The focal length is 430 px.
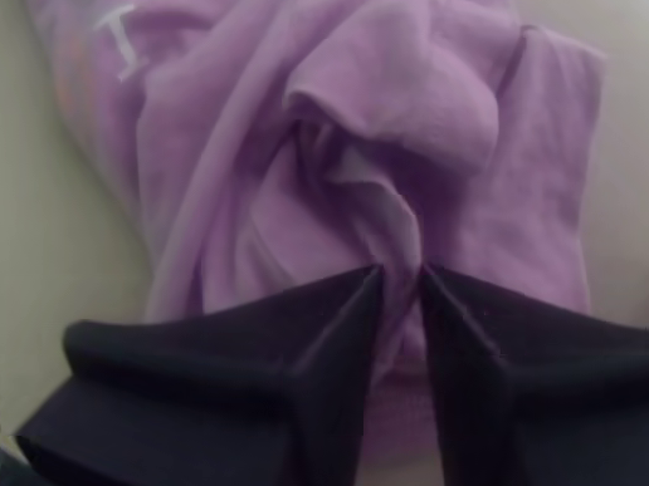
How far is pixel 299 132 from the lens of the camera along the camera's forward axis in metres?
0.122

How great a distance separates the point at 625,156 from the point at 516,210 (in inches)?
3.52

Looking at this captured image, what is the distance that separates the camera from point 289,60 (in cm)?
12.2

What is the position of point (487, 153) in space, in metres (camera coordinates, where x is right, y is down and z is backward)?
(0.043, -0.023, -0.107)

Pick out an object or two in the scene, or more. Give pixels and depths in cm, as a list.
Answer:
- bunched shirt [390,62]: 10.7 cm

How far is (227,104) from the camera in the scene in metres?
0.122

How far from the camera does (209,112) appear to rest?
0.127 metres

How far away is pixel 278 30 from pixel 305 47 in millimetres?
11

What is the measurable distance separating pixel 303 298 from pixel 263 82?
0.244ft

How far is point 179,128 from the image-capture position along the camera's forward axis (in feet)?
0.418

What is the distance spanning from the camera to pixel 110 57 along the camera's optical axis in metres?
0.133

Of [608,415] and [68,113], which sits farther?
[68,113]

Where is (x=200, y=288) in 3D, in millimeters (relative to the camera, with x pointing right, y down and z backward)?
(-37, 14, -126)

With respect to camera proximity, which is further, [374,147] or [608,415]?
[374,147]

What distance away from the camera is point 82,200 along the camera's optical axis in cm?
15.3

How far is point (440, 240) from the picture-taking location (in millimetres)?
119

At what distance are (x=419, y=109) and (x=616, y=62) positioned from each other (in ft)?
0.472

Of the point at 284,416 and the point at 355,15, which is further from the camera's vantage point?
the point at 355,15
